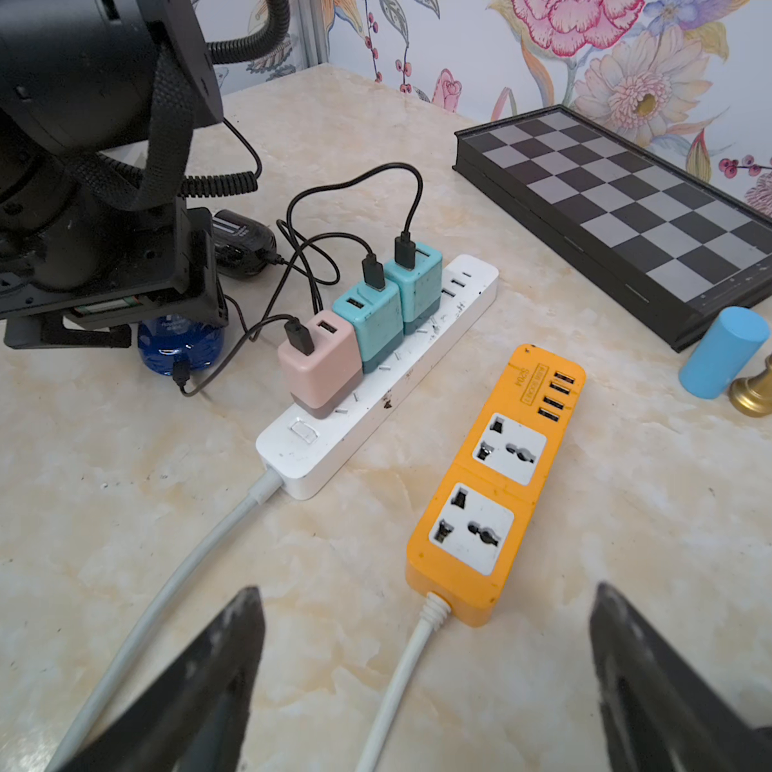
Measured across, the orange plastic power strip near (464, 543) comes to 49 mm.
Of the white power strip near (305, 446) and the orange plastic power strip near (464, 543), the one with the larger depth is the white power strip.
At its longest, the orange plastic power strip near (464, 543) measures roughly 160 mm.
